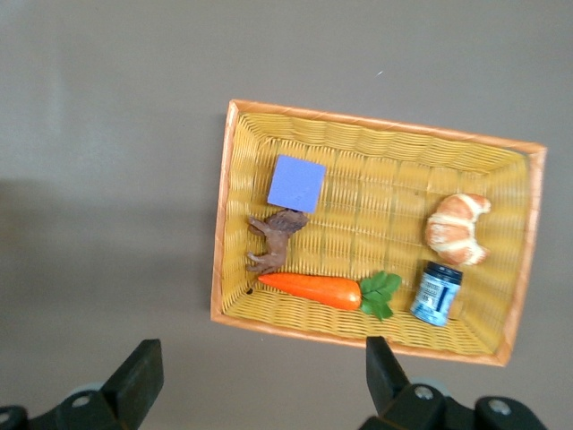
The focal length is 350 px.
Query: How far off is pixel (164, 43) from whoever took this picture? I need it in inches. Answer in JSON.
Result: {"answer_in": 18.9}
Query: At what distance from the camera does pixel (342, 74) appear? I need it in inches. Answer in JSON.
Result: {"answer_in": 18.8}
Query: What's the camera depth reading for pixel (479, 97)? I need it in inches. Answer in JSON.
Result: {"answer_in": 18.7}
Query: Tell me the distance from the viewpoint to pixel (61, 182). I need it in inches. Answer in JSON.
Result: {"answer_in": 19.6}
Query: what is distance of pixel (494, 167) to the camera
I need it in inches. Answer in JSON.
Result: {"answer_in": 17.9}
